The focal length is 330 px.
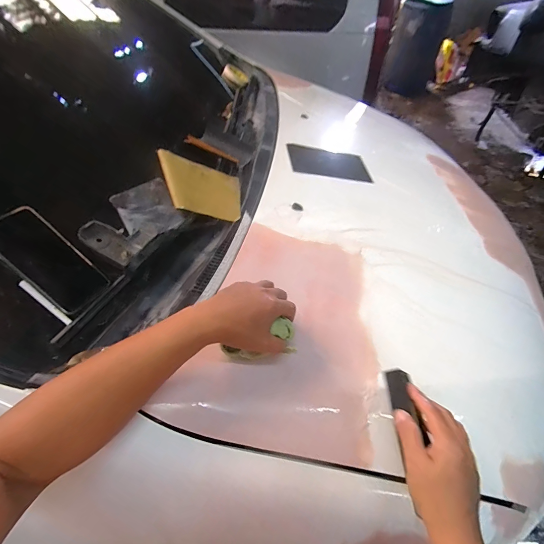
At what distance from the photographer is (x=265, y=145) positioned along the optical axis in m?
0.919

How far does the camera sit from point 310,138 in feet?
3.187

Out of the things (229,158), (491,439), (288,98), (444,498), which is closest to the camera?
(444,498)

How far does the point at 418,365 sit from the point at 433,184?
0.610 m

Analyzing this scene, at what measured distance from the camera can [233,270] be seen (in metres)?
0.592

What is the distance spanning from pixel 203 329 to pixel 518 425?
55.9 centimetres

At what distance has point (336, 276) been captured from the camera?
0.616m

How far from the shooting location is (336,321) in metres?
0.555

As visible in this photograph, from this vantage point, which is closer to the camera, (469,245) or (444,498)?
(444,498)

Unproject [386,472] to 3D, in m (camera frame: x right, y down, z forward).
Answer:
(0.156, 0.275, 0.449)

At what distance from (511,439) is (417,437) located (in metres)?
0.283

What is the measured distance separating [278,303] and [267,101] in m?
0.968

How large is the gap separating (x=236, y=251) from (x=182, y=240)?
0.338 feet

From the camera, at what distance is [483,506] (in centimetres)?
49.7

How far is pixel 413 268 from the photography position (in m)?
0.709

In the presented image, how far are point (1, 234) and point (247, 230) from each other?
38.6cm

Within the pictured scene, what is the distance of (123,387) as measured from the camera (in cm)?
35.3

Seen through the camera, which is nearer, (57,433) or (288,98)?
(57,433)

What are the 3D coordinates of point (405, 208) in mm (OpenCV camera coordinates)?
(335, -160, 821)

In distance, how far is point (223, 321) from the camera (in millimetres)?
407

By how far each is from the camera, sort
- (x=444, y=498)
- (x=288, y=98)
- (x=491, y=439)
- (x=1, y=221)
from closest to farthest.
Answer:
(x=444, y=498), (x=1, y=221), (x=491, y=439), (x=288, y=98)

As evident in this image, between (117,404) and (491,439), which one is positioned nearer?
(117,404)

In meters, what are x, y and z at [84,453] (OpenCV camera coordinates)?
(-0.196, 0.189, 0.343)
